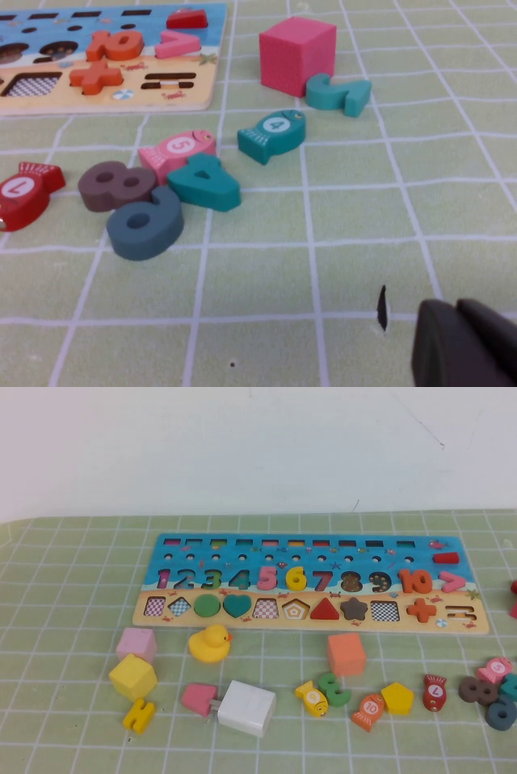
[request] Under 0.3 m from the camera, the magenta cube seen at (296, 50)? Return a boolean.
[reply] false
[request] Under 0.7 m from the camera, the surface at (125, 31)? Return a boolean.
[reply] true
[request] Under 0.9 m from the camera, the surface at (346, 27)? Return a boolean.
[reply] true
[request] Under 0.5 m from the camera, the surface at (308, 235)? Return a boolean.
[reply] true
